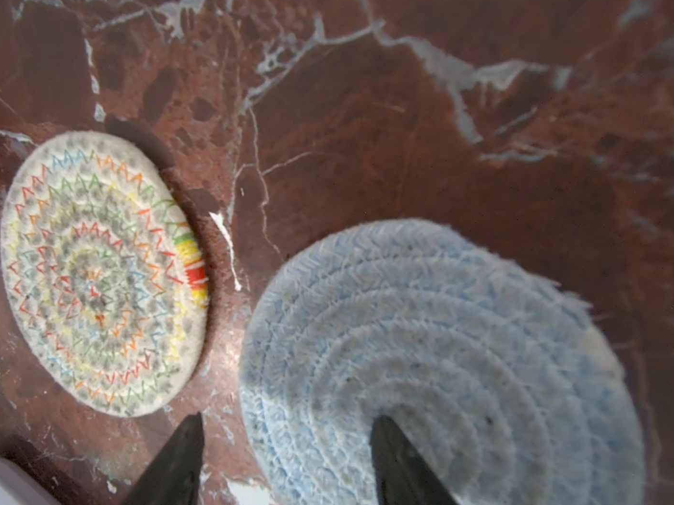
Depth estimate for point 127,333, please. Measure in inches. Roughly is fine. 4 in
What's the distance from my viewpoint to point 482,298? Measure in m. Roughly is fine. 0.09 m
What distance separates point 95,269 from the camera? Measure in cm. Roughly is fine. 11 cm
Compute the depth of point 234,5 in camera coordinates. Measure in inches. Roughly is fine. 4 in
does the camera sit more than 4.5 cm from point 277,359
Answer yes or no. yes
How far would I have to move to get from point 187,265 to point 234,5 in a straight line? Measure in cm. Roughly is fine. 8 cm
